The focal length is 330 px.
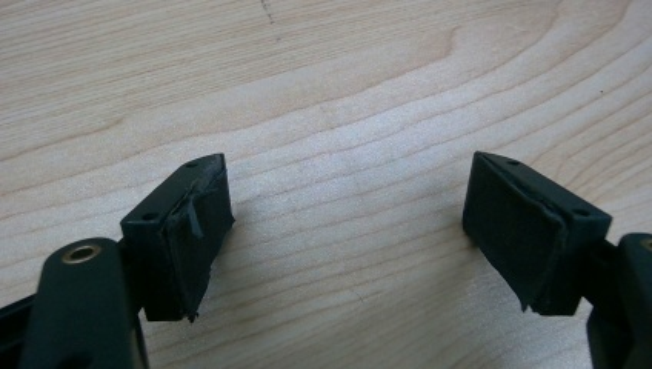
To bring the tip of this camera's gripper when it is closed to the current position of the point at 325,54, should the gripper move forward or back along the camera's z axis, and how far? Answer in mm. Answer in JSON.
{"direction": "forward", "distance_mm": 27}

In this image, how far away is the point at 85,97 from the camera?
124 millimetres

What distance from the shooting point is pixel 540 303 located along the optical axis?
6.9 centimetres

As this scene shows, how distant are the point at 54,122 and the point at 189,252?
9.3 cm

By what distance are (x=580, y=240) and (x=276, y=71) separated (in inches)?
4.35

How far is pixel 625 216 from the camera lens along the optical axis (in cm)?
10.6

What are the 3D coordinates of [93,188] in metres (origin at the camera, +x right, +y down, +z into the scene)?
(-0.076, 0.001, 0.109)

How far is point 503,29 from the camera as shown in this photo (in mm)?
142

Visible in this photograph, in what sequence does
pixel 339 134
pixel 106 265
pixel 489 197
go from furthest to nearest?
pixel 339 134 > pixel 489 197 > pixel 106 265

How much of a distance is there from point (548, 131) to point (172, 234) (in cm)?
12.6

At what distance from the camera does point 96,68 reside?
130 mm

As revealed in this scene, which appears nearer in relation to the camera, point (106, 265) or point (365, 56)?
point (106, 265)

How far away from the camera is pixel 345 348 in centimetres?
9.0

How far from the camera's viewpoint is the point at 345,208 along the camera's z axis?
0.106 m

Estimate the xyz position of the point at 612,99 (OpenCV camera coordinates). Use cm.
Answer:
(10.9, -3.3, 12.6)

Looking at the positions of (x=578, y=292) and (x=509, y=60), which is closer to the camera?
(x=578, y=292)

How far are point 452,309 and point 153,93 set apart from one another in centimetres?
12.7

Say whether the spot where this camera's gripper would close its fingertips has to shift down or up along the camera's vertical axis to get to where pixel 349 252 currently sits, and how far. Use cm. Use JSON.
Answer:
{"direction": "down", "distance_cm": 2.5}

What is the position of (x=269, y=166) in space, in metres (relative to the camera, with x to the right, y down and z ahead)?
(-0.019, -0.006, 0.112)

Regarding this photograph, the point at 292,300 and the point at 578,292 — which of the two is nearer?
the point at 578,292

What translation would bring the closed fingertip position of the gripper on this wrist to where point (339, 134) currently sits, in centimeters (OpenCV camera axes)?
(0.0, -1.3, 1.0)

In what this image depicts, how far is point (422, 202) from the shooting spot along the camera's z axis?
108 mm

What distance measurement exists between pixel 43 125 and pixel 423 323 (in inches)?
5.68

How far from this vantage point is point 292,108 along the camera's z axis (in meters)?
0.123

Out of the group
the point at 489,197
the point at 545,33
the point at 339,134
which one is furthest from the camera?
the point at 545,33

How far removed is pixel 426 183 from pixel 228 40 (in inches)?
3.86

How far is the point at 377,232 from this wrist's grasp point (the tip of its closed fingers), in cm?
2.3
